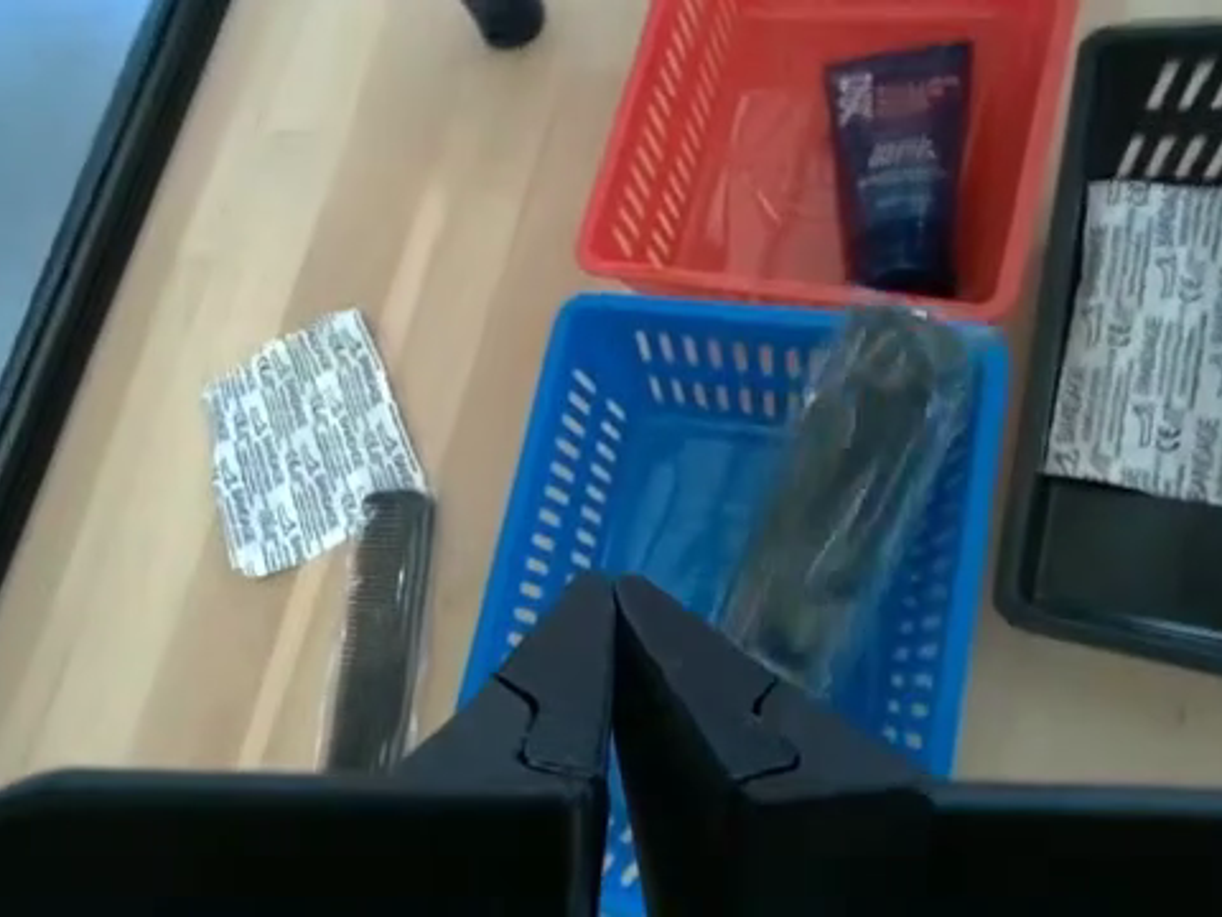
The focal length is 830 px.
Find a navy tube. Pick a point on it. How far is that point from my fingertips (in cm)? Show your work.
Where the fingertips would meet: at (603, 610), depth: about 11.0 cm
Navy tube: at (897, 166), depth: about 25.0 cm
Forward = object depth - fingertip depth = 25.0 - 11.0 = 14.0 cm
Right of the fingertips: about 10.3 cm
Down from the fingertips: about -11.1 cm
Total distance = sqrt(forward^2 + right^2 + down^2) = sqrt(14.0^2 + 10.3^2 + (-11.1)^2) = 20.6 cm
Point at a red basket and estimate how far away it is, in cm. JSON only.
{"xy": [673, 154], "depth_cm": 27.2}
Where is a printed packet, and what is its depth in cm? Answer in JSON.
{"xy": [1210, 322], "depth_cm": 22.6}
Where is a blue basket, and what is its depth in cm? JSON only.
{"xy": [581, 459], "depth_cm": 24.7}
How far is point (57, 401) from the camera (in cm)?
36.6
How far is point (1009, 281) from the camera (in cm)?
19.9
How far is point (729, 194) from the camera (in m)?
0.289
